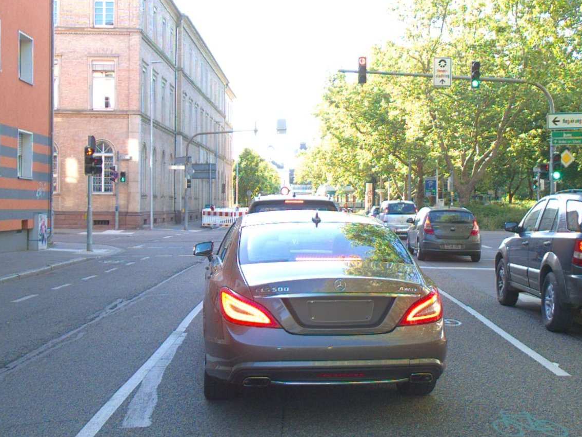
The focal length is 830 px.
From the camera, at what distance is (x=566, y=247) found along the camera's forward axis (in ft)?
32.9

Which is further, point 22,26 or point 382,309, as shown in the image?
point 22,26

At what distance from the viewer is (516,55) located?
44.5m

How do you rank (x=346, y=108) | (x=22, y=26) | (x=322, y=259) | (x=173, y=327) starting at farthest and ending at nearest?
(x=346, y=108)
(x=22, y=26)
(x=173, y=327)
(x=322, y=259)

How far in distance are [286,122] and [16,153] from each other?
25.1m

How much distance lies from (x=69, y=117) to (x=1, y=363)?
37.7m

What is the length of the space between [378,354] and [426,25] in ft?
150

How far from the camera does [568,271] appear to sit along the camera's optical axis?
9.75 m

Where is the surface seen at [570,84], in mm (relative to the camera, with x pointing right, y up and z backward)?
(15857, 7185, -46140)

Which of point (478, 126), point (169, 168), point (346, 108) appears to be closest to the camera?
point (169, 168)

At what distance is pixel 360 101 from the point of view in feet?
239

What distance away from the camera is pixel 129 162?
44.4 metres

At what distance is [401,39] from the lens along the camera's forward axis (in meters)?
47.6

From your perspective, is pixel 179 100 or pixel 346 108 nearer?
pixel 179 100

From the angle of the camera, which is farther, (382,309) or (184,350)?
(184,350)

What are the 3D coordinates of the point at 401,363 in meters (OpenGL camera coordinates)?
(0.76, -0.94, -5.65)

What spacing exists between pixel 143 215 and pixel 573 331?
37014 millimetres

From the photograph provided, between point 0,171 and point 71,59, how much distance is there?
22726 millimetres

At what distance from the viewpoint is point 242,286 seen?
230 inches

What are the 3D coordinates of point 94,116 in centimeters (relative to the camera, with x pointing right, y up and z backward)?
(-1047, 515, -4441)

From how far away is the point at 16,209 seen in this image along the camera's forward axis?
24.2 m

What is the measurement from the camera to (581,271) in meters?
9.60

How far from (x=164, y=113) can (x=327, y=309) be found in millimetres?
48327
